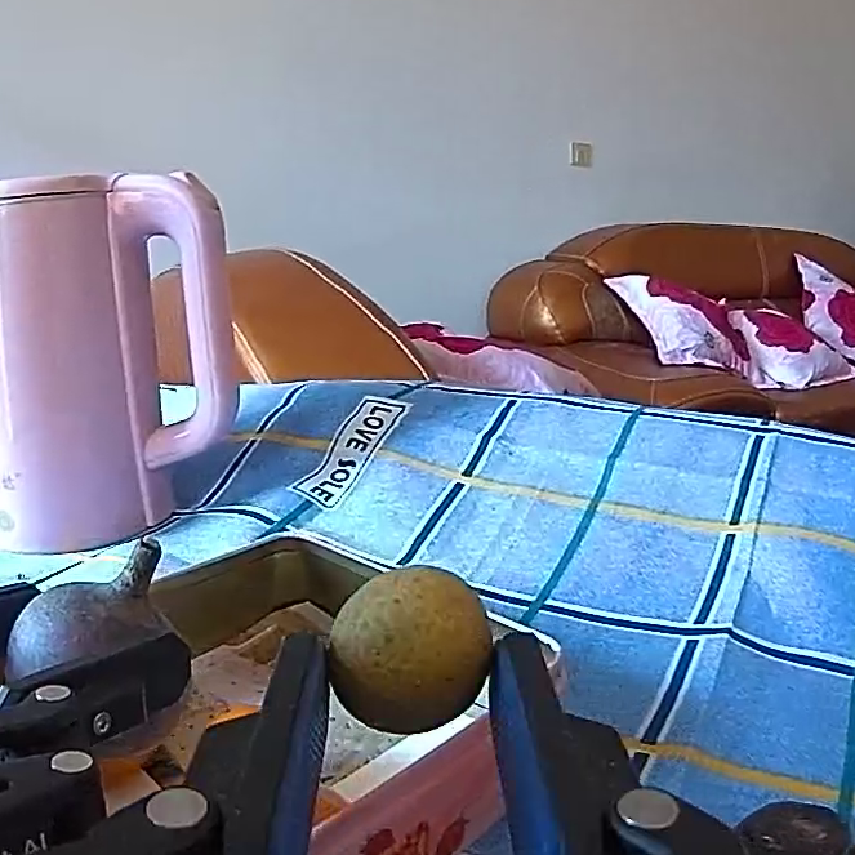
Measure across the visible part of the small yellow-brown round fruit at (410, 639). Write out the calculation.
True size ≈ 2.6 cm
Edge pixels: (410, 568), (410, 733)
Size in pixels = 733 - 568 = 165 px
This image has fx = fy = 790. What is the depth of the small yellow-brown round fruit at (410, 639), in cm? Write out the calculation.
Depth = focal length * true size / size in pixels = 790 * 2.6 / 165 = 12.4 cm
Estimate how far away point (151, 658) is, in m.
0.169
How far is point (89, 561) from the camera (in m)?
0.412
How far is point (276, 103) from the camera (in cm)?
222.3
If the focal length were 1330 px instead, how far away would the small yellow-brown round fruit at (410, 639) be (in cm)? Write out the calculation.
Depth = focal length * true size / size in pixels = 1330 * 2.6 / 165 = 21.0 cm
